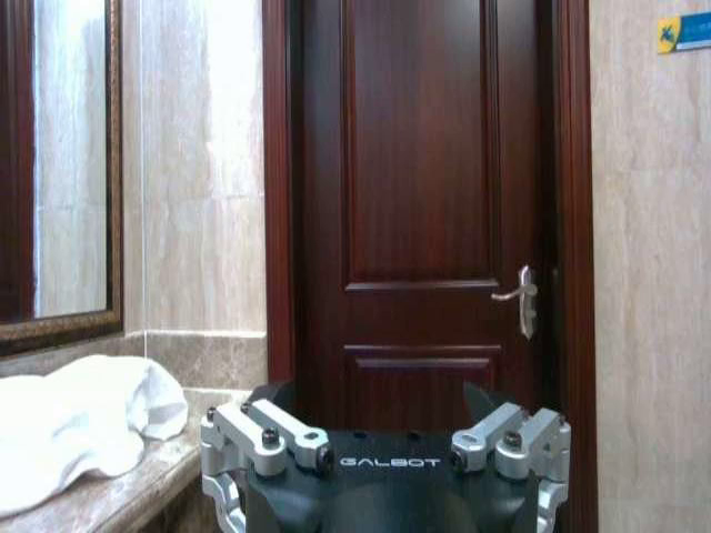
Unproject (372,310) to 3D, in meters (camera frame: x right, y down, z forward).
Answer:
(0.037, 0.087, 1.036)

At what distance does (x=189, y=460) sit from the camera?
2.142 ft

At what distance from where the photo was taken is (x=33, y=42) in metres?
1.081

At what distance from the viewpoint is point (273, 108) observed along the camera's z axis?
0.960m

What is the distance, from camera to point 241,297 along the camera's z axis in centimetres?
98.7

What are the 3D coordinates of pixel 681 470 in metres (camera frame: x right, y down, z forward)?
(0.743, 0.348, 0.832)

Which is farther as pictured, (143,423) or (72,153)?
(72,153)

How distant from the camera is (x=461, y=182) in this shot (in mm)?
1004

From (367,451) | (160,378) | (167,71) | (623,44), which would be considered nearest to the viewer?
(367,451)

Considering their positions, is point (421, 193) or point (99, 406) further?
point (421, 193)

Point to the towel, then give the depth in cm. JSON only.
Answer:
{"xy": [78, 426], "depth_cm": 58.0}

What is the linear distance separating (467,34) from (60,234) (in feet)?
4.093

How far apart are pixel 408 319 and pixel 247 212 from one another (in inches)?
19.63

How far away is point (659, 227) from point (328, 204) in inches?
32.45

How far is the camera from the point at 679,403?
0.834 m

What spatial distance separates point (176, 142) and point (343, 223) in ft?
1.662

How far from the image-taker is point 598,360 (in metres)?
0.860

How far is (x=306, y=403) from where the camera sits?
104.7 cm
